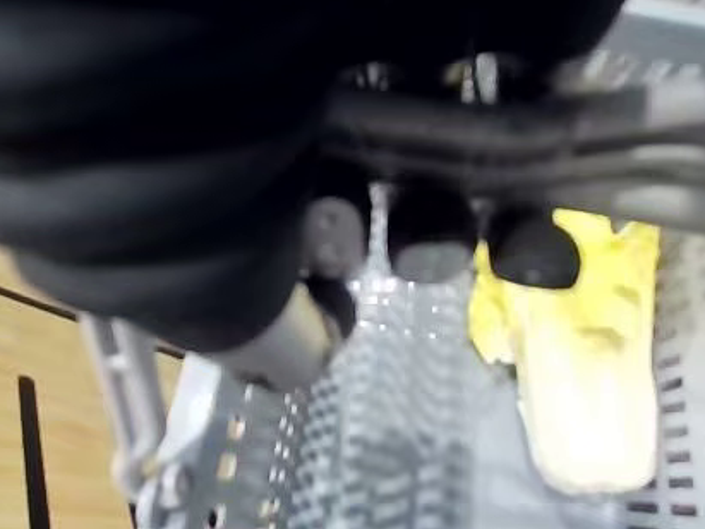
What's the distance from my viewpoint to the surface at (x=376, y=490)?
30.2 cm
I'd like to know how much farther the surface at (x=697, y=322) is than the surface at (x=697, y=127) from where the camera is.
19.1 cm
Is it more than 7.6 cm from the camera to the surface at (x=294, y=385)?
Yes
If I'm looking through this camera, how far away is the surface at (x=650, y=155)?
6.7 cm
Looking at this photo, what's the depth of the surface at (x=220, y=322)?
6.8 cm
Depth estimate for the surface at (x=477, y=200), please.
8.3 cm
